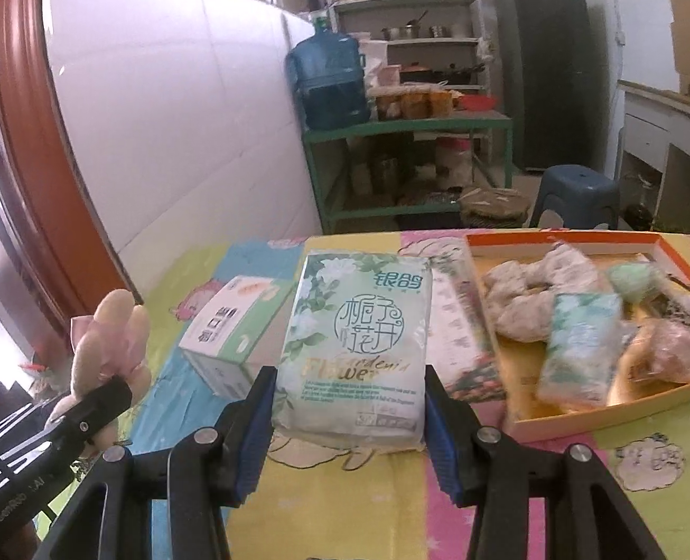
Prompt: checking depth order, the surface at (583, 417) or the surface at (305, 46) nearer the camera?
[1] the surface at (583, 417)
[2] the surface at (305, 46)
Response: 1

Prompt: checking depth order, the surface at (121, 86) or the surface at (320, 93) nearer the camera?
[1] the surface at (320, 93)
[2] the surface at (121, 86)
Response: 2

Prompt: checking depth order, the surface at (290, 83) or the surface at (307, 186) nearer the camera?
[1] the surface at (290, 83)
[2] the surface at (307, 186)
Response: 1

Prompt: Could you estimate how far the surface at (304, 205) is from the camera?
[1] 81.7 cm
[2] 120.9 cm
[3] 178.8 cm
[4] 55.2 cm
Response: 2

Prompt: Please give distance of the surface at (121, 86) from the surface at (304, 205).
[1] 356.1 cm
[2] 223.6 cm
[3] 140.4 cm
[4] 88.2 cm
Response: 4

